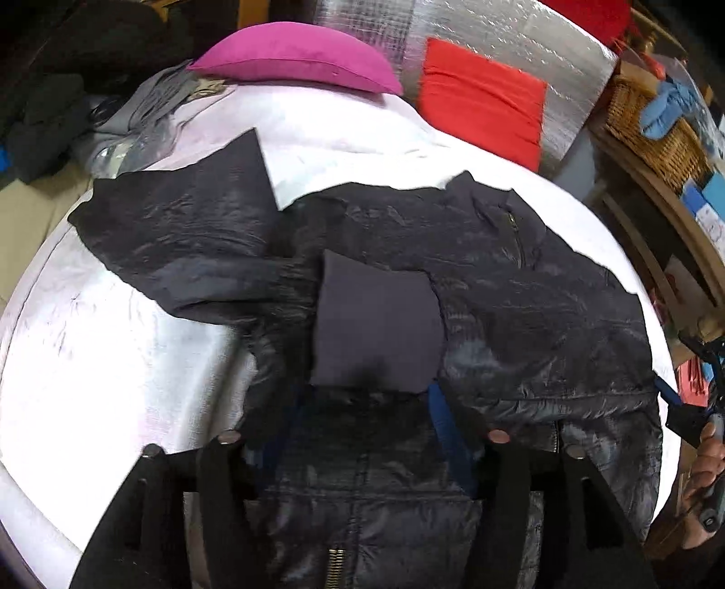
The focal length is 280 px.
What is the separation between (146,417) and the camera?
14.1 cm

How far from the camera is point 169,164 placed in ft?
1.056

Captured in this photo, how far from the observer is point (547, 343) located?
22.5cm

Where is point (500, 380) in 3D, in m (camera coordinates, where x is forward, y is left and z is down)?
(0.196, -0.109, 0.054)

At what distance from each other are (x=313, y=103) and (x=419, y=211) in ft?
1.033

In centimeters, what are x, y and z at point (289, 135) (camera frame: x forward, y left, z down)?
(40.4, 12.6, -30.8)

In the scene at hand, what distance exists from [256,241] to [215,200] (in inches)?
2.29

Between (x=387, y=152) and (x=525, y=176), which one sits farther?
(x=525, y=176)

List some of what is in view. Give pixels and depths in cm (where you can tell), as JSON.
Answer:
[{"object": "silver padded panel", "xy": [454, 36]}, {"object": "red cushion", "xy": [485, 108], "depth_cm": 55.1}, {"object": "wicker basket", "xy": [669, 156]}, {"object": "white bedspread", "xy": [113, 362]}, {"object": "large black puffer jacket", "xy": [520, 317], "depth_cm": 23.5}, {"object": "pink cushion", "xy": [295, 59]}]

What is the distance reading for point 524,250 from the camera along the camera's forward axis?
0.298 metres

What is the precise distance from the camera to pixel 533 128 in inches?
22.71

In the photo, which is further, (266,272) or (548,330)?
(548,330)

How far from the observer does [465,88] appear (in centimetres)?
53.9

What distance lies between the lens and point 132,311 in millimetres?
177

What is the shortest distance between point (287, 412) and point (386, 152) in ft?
1.506

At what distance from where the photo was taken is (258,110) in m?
0.381

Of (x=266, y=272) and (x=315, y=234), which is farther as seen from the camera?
(x=315, y=234)

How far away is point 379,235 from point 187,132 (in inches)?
18.27
